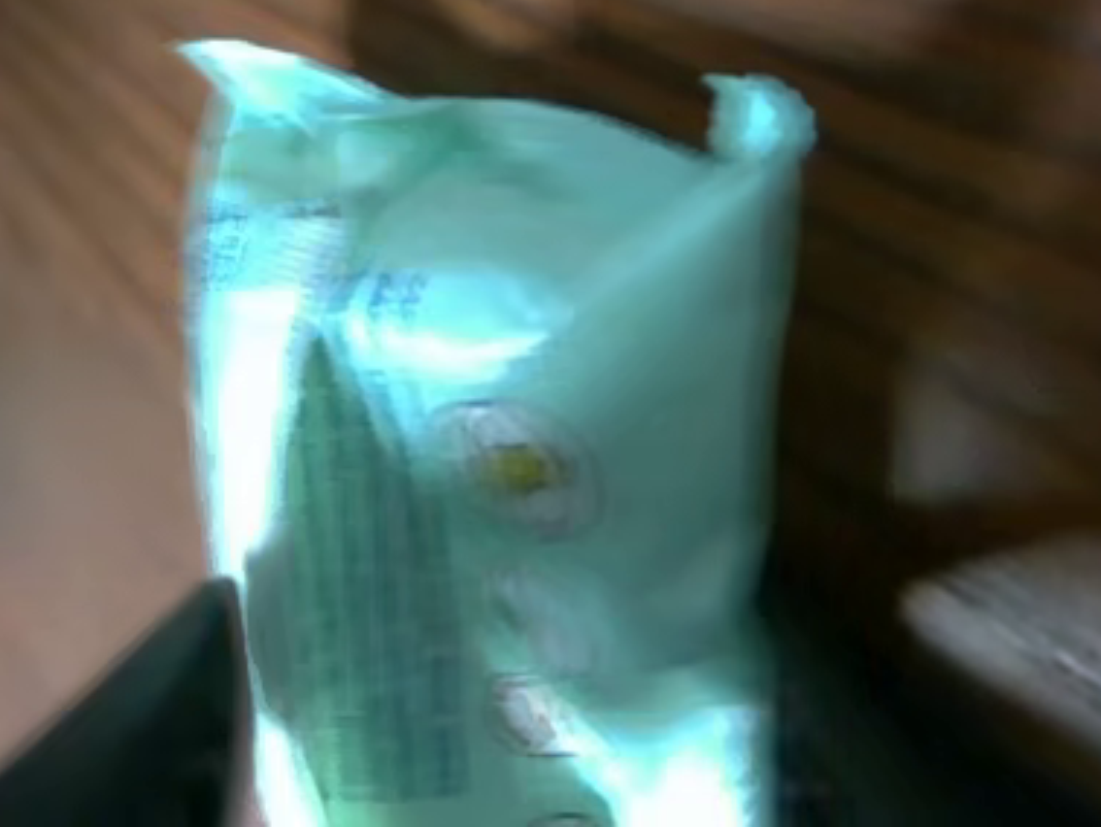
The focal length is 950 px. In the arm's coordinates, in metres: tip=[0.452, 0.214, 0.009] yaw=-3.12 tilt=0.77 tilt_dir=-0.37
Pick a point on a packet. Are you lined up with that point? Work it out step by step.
Packet: pixel (511, 505)
Spot straight below the gripper: (470, 645)
Offset right in the picture ≈ 0.012 m
Offset up in the picture ≈ 0.021 m
Picture right, in the arm's axes = (cos(yaw), sin(yaw)) = (cos(-3.12), sin(-3.12)) = (-1.000, -0.022)
Picture up, in the arm's axes = (-sin(yaw), cos(yaw)) = (0.022, -1.000)
Move = offset right × picture right + offset up × picture up = 0.012 × (-1.000, -0.022) + 0.021 × (0.022, -1.000) = (-0.012, -0.021) m
New position = tip + move = (0.452, 0.214) + (-0.012, -0.021) = (0.440, 0.193) m
Distance to move = √((-0.012)² + (-0.021)²) = 0.024 m
Lined up (within 0.02 m)? 0.024 ≥ 0.02, so no
